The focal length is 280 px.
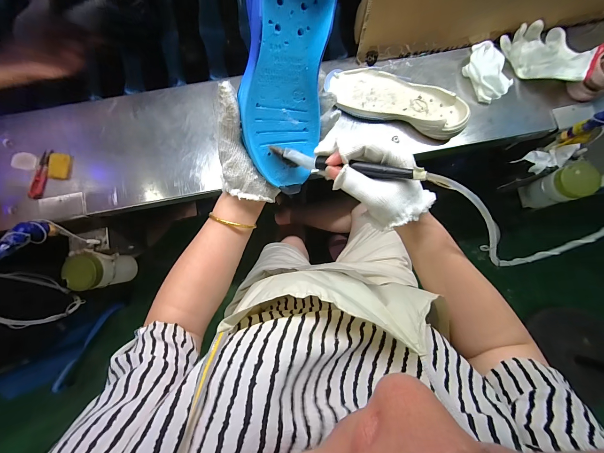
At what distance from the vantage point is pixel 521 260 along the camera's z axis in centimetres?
42.4

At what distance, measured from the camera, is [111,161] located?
1.859ft

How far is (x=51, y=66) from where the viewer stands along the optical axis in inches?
20.47

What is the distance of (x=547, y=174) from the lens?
632mm

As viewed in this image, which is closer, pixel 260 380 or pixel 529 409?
pixel 260 380

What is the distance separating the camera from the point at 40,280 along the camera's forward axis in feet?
2.18

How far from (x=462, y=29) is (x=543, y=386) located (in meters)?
0.64

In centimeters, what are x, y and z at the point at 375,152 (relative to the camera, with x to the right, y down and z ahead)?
(7.2, -7.3, 27.1)

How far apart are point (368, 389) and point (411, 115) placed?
1.673 ft

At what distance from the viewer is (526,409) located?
22.8 cm

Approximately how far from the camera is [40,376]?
986 mm

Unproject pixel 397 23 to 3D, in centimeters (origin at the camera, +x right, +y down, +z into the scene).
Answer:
(17.3, -36.9, 50.2)

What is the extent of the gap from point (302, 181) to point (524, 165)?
0.61 metres

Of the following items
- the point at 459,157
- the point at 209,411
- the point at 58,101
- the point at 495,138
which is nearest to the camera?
the point at 209,411

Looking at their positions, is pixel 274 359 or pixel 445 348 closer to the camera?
pixel 274 359

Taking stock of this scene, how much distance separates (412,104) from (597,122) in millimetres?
320

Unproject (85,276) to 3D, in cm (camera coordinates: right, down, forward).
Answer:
(-44.8, 10.3, 57.1)

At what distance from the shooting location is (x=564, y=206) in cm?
104.8

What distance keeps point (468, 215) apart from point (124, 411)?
4.221 feet

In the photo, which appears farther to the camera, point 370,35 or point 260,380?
point 370,35

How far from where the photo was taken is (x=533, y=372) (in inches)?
9.95

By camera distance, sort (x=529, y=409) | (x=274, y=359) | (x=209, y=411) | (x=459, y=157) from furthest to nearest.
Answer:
(x=459, y=157), (x=529, y=409), (x=274, y=359), (x=209, y=411)

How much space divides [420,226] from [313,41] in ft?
0.69
